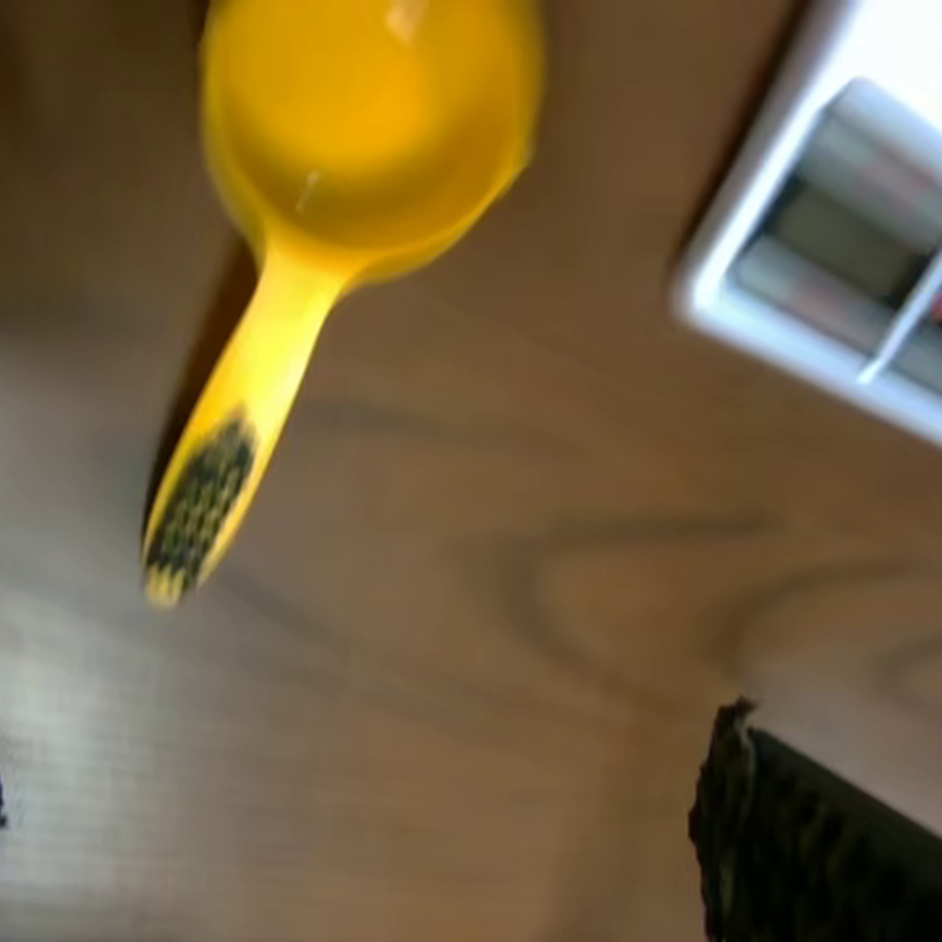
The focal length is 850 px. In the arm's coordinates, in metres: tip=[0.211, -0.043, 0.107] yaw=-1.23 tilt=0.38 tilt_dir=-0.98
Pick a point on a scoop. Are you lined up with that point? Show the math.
Scoop: pixel (372, 95)
Going straight down, the gripper lands at: (172, 458)
Gap right in the image ~ 0.049 m
Gap up in the image ~ 0.077 m
Image right, in the arm's axes = (cos(yaw), sin(yaw)) = (cos(-1.23), sin(-1.23)) = (0.334, -0.942)
Image up, in the arm's axes = (-sin(yaw), cos(yaw)) = (0.942, 0.334)
Move = gap right * image right + gap up * image up = 0.049 * (0.334, -0.942) + 0.077 * (0.942, 0.334) = (0.089, -0.020) m
Goal = tip + move = (0.211, -0.043) + (0.089, -0.020) = (0.300, -0.063) m
Length of the move = sqrt(0.089**2 + (-0.020)**2) = 0.091 m
Lined up (within 0.02 m)? 0.091 >= 0.02, so no
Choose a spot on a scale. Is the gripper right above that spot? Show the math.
Scale: pixel (924, 244)
Going straight down, the gripper lands at: (172, 458)
Gap right in the image ~ 0.210 m
Gap up in the image ~ 0.042 m
Image right, in the arm's axes = (cos(yaw), sin(yaw)) = (cos(-1.23), sin(-1.23)) = (0.334, -0.942)
Image up, in the arm's axes = (-sin(yaw), cos(yaw)) = (0.942, 0.334)
Move = gap right * image right + gap up * image up = 0.210 * (0.334, -0.942) + 0.042 * (0.942, 0.334) = (0.110, -0.184) m
Goal = tip + move = (0.211, -0.043) + (0.110, -0.184) = (0.321, -0.227) m
Length of the move = sqrt(0.110**2 + (-0.184)**2) = 0.214 m
Lined up (within 0.02 m)? 0.214 >= 0.02, so no
